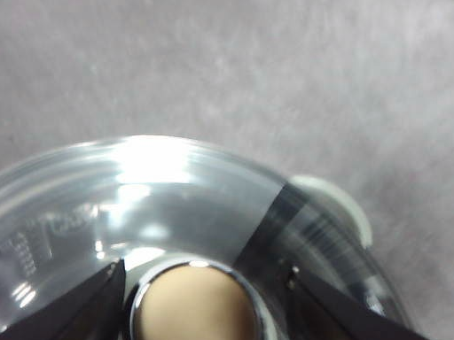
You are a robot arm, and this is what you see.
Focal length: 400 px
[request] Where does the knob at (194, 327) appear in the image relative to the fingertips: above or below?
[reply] below
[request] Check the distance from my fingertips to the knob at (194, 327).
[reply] approx. 1.8 centimetres
